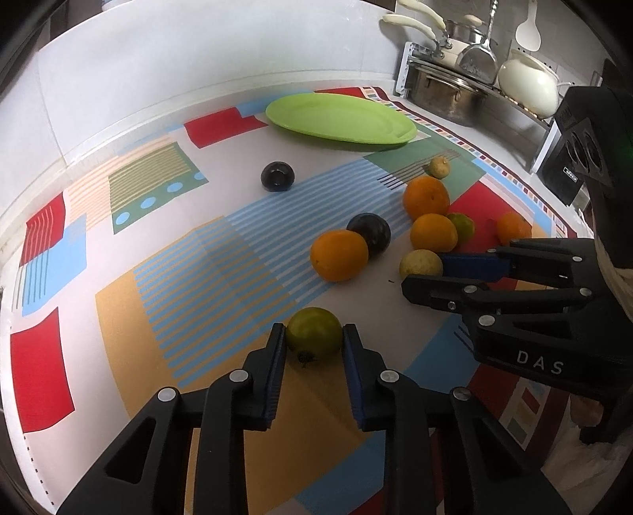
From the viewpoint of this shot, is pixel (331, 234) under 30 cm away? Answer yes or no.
yes

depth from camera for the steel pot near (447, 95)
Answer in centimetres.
38 cm

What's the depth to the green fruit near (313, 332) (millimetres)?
107 mm

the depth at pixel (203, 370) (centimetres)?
11 cm

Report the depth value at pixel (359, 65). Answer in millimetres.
391 mm

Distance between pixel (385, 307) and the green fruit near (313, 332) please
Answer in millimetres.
58 mm

